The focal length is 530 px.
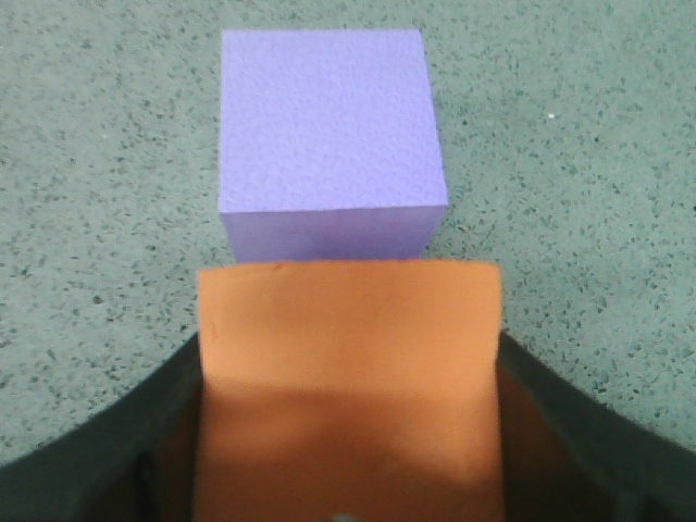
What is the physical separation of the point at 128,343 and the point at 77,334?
0.017 m

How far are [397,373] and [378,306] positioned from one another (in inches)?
0.48

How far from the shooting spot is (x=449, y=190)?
0.211 m

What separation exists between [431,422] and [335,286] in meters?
0.029

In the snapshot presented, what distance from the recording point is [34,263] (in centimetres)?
18.9

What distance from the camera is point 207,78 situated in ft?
0.742

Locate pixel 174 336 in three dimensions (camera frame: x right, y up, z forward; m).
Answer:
(-0.059, -0.034, 0.181)

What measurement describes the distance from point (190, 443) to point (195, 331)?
98 millimetres

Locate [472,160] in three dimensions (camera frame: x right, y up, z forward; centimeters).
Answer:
(5.0, 3.1, 21.7)

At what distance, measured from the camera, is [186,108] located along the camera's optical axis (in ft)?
0.720

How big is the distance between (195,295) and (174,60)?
0.349 ft

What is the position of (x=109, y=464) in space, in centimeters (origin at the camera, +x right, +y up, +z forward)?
(-3.0, -2.9, 6.7)

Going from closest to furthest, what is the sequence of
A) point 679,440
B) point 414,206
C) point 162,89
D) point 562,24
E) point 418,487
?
point 418,487 → point 414,206 → point 679,440 → point 162,89 → point 562,24

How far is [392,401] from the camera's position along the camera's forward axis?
0.093 metres

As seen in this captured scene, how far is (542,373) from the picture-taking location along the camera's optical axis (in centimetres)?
9.3

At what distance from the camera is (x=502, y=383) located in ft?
0.311

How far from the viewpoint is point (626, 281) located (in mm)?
200

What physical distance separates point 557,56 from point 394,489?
0.215 meters

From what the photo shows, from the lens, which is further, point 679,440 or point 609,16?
point 609,16

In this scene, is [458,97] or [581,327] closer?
[581,327]

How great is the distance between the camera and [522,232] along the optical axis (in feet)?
0.674

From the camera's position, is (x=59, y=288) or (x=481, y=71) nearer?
(x=59, y=288)

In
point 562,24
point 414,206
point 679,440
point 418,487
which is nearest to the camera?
point 418,487
